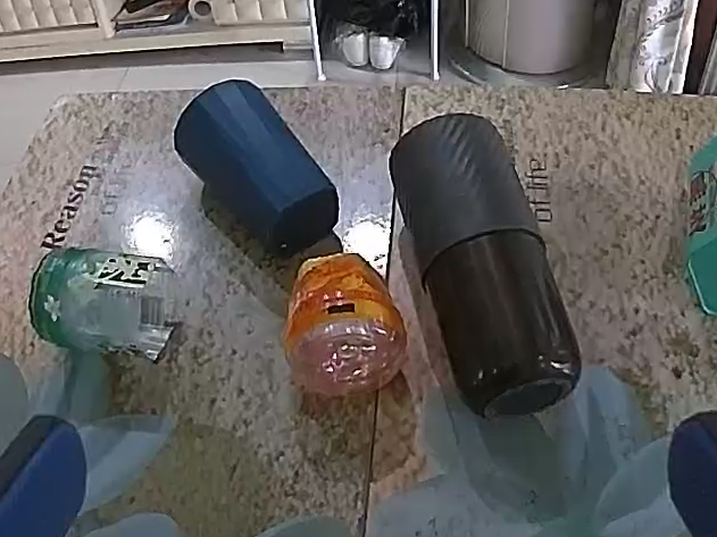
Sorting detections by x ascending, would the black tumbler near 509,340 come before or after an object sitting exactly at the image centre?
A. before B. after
B
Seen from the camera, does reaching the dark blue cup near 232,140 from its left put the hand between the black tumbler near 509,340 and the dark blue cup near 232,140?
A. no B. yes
A
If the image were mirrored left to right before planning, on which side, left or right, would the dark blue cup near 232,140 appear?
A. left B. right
B
